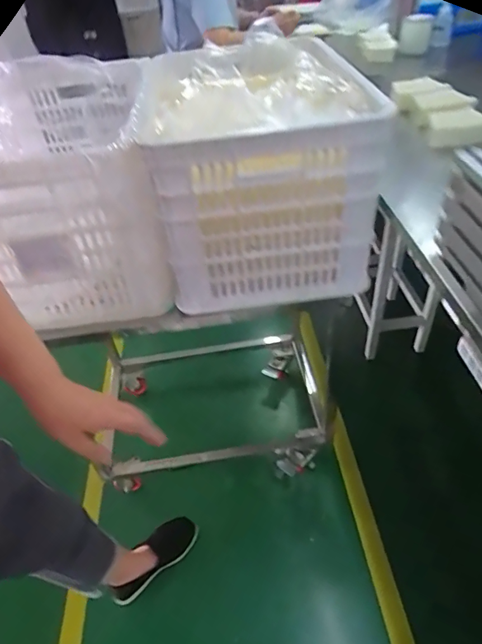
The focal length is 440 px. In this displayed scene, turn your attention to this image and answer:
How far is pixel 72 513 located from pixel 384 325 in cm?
108.8

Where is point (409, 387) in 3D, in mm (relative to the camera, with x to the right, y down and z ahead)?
(569, 221, 1478)

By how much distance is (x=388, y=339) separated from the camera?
1475 mm

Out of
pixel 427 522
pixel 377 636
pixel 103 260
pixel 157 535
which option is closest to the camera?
pixel 103 260

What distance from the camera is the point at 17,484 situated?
633 millimetres

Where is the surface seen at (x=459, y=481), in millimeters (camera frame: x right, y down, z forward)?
(722, 527, 1440)

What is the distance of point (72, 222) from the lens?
66.2 centimetres

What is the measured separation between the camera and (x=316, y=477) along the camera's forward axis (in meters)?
1.190

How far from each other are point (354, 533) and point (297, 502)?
160 millimetres

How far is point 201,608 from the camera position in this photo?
1.003 meters

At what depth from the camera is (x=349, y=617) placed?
990mm

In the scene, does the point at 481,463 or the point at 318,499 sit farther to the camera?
the point at 481,463

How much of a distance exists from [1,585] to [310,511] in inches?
28.37

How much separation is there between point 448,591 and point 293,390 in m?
0.889

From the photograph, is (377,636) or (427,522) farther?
(427,522)

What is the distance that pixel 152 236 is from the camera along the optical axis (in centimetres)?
68.4

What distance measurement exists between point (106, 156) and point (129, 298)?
0.254 m

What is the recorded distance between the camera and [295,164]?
62.3 centimetres

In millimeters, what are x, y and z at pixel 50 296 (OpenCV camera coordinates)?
(-340, -45, 779)

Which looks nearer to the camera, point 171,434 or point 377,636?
point 377,636

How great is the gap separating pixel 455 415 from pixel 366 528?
52.7 cm

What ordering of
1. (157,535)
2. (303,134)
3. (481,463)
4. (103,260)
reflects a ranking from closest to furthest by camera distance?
(303,134)
(103,260)
(157,535)
(481,463)

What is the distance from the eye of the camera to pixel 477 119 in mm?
796
